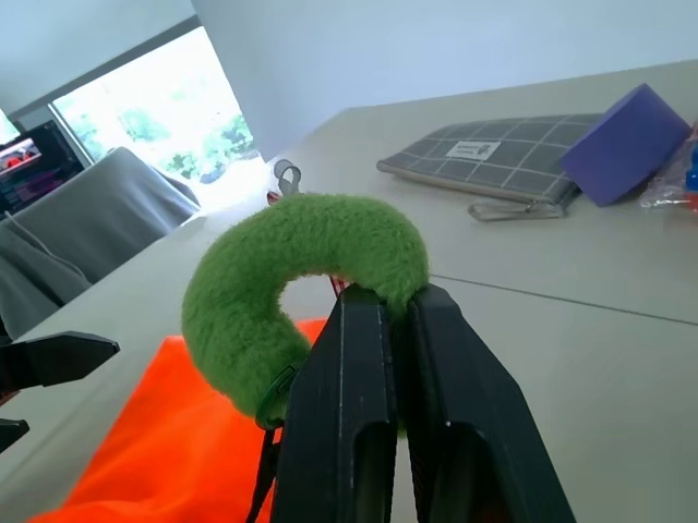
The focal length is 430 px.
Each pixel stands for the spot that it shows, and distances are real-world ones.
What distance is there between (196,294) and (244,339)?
14 mm

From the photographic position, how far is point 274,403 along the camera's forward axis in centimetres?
8.6

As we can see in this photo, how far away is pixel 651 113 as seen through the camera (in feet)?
0.983

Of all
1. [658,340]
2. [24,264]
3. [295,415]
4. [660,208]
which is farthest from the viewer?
[24,264]

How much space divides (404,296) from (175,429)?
0.826 feet

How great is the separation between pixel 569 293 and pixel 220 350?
233mm

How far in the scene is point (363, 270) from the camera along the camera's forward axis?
0.086m

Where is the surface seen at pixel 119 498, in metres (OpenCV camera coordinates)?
(-0.131, 0.138, 0.246)

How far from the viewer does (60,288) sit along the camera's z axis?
3.117ft

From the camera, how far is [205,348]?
0.089 metres

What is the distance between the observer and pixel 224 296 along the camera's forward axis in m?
0.090

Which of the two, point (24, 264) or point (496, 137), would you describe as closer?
point (496, 137)

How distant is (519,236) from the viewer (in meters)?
0.319

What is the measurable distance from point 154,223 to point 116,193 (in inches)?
4.62

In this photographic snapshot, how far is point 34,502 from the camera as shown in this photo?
12.48 inches

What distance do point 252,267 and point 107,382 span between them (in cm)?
39.5

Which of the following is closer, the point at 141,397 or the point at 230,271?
the point at 230,271

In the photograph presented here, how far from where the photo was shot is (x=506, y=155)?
1.256ft

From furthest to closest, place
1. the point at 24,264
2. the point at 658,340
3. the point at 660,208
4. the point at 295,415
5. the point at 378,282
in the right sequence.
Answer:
1. the point at 24,264
2. the point at 660,208
3. the point at 658,340
4. the point at 378,282
5. the point at 295,415

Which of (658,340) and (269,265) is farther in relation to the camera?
(658,340)

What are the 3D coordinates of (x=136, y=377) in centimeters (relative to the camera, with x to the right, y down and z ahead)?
(-19.2, 10.8, 39.4)

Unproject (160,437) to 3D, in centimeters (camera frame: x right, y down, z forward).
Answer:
(-11.9, 11.4, 27.5)

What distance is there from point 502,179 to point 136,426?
340mm
